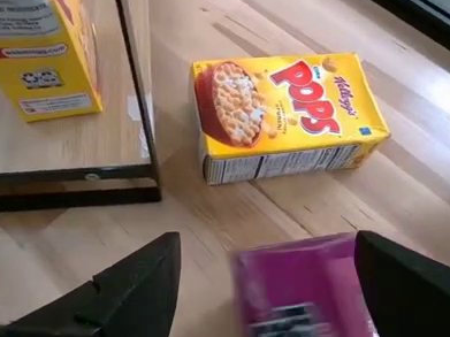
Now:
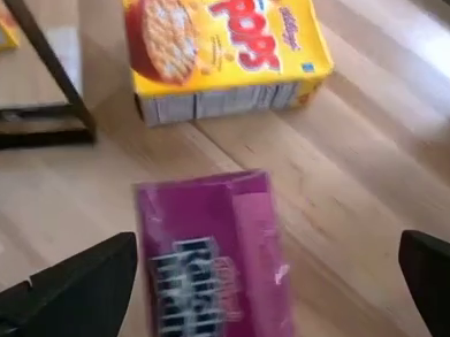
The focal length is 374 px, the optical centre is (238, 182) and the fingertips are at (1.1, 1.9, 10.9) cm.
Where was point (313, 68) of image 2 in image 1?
[370, 131]
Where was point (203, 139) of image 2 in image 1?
[261, 198]
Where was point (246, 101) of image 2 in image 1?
[307, 162]
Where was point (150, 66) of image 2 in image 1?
[221, 130]
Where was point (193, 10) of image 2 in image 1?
[257, 79]
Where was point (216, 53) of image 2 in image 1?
[281, 118]
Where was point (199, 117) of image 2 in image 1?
[259, 177]
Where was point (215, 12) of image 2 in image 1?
[277, 80]
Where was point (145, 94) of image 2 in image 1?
[217, 157]
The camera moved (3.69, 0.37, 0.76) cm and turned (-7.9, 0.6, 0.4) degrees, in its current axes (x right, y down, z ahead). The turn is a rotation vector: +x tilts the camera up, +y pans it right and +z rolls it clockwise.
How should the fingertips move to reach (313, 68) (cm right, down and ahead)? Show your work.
Match in image 1: (370, 131)
Lens distortion: small
Corrected for the turn = (370, 131) rotated by (7.9, -0.6, -0.4) degrees = (369, 76)
Shift in x = 369 - 313 = 56 px
Pixels from centre = 369 - 238 = 131 px
Depth = (focal length × move right - pixels from centre × move ahead) / shift = (374 × 3.69 - 131 × 0.76) / 56 = (1380.06 - 99.56) / 56 = 1280.5 / 56 = 22.9 cm
Right of the camera = (x - centre x) × depth / focal length = (313 - 238) × 22.9 / 374 = 4.6 cm
Down from the camera = (y - centre y) × depth / focal length = (68 - 182) × 22.9 / 374 = -7.0 cm
Offset = (right, down, depth) - fingertips = (4.6, -7.0, 22.9) - (1.1, 1.9, 10.9) = (3.5, -8.9, 12.0) cm
Would the fingertips close on that exact spot? no
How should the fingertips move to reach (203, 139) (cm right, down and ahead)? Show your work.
Match in image 1: (261, 198)
Lens distortion: small
Corrected for the turn = (261, 198) rotated by (7.9, -0.6, -0.4) degrees = (257, 146)
Shift in x = 257 - 203 = 54 px
Pixels from centre = 257 - 238 = 19 px
Depth = (focal length × move right - pixels from centre × move ahead) / shift = (374 × 3.69 - 19 × 0.76) / 54 = (1380.06 - 14.44) / 54 = 1365.62 / 54 = 25.3 cm
Right of the camera = (x - centre x) × depth / focal length = (203 - 238) × 25.3 / 374 = -2.4 cm
Down from the camera = (y - centre y) × depth / focal length = (139 - 182) × 25.3 / 374 = -2.9 cm
Offset = (right, down, depth) - fingertips = (-2.4, -2.9, 25.3) - (1.1, 1.9, 10.9) = (-3.5, -4.8, 14.4) cm
Would the fingertips close on that exact spot? no
